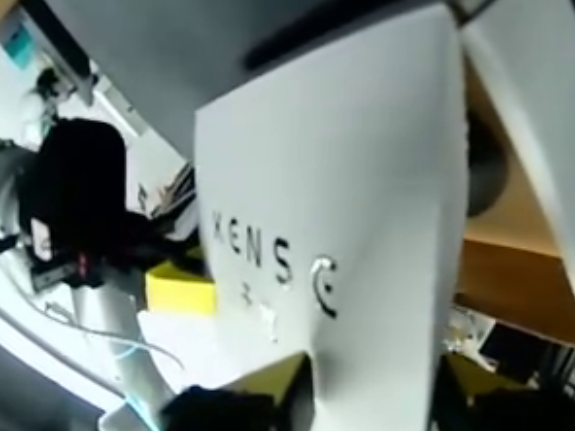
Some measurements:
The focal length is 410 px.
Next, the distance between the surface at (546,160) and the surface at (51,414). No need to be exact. 146 in
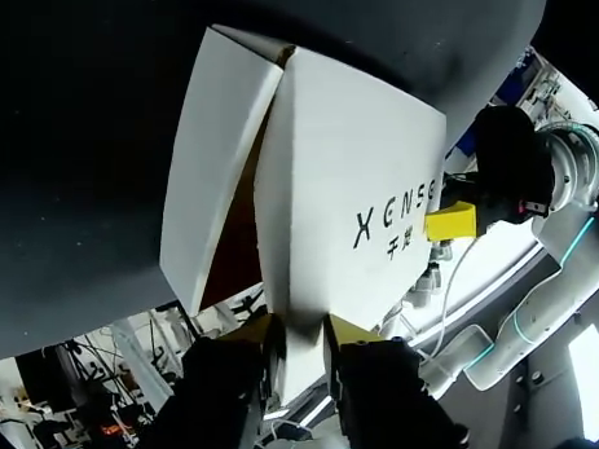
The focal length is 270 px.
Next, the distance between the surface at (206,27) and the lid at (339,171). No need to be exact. 3 in
